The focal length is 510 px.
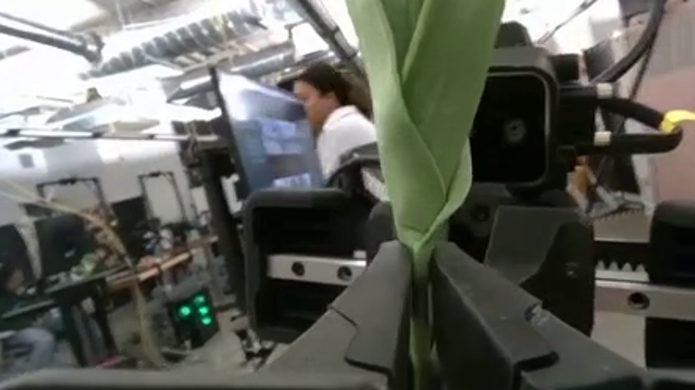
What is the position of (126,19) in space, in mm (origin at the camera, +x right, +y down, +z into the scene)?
(-1857, -1480, 4357)

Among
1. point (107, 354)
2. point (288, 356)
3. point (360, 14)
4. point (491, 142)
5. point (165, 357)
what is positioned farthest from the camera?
point (165, 357)

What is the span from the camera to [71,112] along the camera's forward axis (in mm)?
5224

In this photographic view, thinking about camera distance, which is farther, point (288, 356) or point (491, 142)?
point (491, 142)

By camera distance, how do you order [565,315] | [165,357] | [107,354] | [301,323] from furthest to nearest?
[165,357], [107,354], [301,323], [565,315]

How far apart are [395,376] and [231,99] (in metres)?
1.136

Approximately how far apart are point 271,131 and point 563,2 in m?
4.454

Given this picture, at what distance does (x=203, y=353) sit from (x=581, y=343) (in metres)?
4.928

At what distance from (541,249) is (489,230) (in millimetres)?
27

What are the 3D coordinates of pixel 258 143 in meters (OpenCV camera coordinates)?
(-0.211, -0.123, 1.236)

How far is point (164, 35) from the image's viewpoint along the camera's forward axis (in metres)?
4.436

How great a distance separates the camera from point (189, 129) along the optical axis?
5571 mm

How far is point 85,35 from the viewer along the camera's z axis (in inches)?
172.24

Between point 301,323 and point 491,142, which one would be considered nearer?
point 491,142

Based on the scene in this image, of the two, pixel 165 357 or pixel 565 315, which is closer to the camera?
pixel 565 315

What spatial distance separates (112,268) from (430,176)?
4.716 metres

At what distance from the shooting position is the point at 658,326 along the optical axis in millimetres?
155

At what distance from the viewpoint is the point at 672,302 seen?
0.495 ft

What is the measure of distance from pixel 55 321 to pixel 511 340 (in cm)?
482.9

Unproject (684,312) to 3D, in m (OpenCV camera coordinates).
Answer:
(0.103, 0.036, 0.150)

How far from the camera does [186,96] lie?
5411mm

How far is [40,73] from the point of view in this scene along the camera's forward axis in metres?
4.716

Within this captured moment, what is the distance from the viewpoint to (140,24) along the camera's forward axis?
4334 mm
